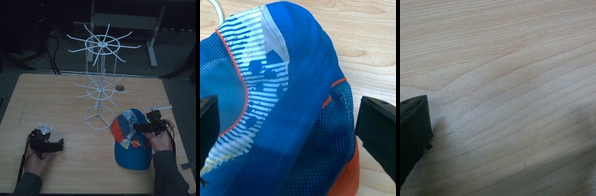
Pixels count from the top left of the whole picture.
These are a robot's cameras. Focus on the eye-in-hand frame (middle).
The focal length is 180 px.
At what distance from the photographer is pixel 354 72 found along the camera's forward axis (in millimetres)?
190

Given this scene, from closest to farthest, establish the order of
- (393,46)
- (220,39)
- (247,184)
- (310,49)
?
1. (247,184)
2. (310,49)
3. (220,39)
4. (393,46)

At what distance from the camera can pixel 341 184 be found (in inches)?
4.79

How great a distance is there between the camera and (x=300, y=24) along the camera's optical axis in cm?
12.5

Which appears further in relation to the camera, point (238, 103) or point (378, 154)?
point (238, 103)

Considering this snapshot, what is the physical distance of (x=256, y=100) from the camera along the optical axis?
0.141m

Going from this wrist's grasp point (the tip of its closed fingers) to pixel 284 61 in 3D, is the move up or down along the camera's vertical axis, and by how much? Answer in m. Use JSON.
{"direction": "up", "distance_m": 0.034}

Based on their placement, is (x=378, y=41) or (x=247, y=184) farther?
(x=378, y=41)

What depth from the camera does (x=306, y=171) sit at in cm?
10.1

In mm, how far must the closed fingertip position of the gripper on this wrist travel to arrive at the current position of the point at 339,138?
38

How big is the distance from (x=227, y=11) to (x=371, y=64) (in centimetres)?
18.0

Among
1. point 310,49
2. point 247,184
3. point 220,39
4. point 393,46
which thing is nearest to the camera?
point 247,184

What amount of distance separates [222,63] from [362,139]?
115mm

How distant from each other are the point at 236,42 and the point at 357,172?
0.133 m

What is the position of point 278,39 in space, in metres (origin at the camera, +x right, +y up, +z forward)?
(-0.015, 0.044, 0.133)

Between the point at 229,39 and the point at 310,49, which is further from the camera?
the point at 229,39

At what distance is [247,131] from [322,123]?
0.057 metres

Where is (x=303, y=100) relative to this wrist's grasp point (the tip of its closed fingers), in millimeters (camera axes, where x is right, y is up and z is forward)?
(11, 5, -25)

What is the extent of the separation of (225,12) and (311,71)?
18.2 cm

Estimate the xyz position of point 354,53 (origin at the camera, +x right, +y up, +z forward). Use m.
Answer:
(0.058, 0.047, 0.197)

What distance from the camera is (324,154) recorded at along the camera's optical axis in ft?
0.354

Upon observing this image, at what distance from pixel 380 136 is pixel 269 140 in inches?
1.96

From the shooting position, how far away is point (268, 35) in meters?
0.134

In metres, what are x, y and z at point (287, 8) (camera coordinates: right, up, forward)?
(-0.008, 0.065, 0.129)

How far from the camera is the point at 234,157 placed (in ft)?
0.377

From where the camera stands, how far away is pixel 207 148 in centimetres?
7.8

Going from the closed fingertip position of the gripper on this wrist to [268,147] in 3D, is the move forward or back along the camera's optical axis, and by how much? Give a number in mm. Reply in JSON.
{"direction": "back", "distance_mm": 32}
